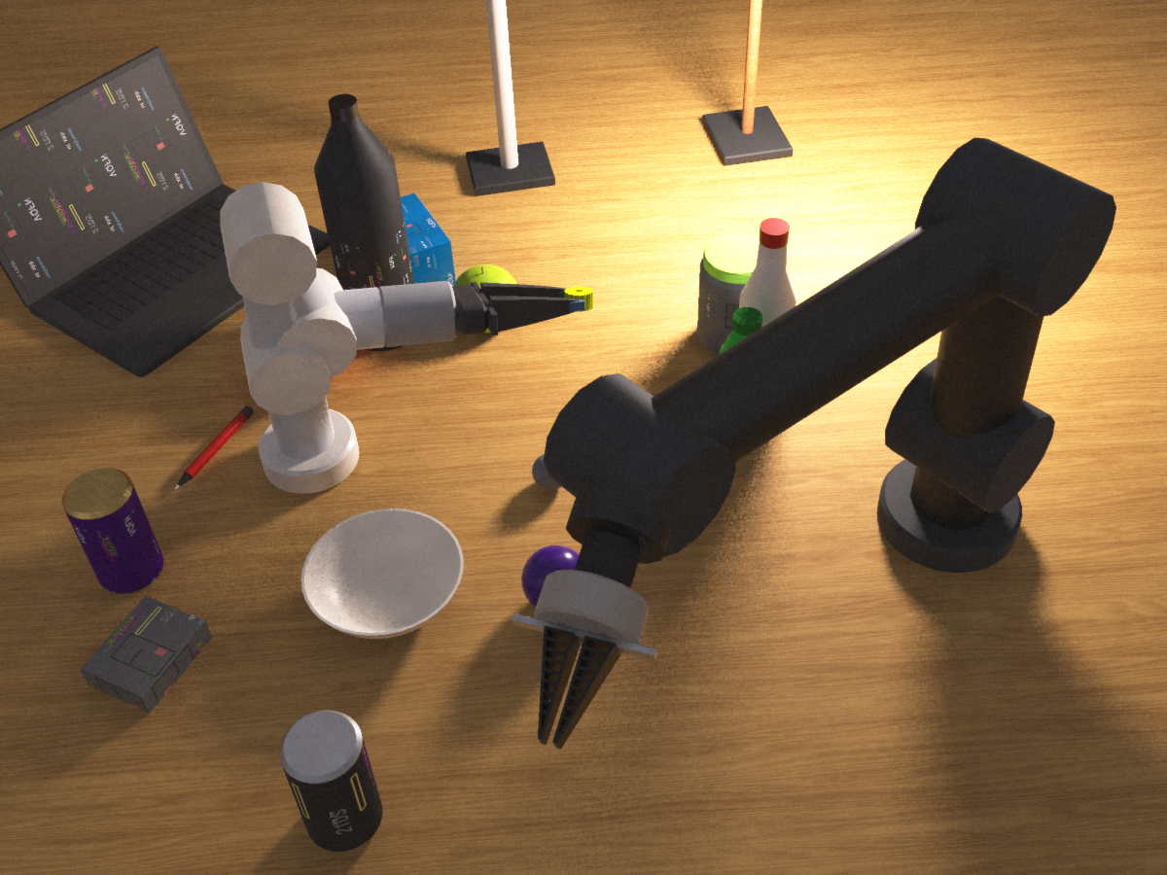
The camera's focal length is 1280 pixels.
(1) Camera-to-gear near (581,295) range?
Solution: 1.35 metres
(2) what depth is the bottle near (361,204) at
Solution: 1.38 metres
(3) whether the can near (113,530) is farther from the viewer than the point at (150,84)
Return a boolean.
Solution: False
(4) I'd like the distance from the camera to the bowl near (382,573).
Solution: 1.29 metres
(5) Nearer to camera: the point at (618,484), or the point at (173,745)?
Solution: The point at (618,484)
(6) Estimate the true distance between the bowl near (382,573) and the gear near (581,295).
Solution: 0.35 metres
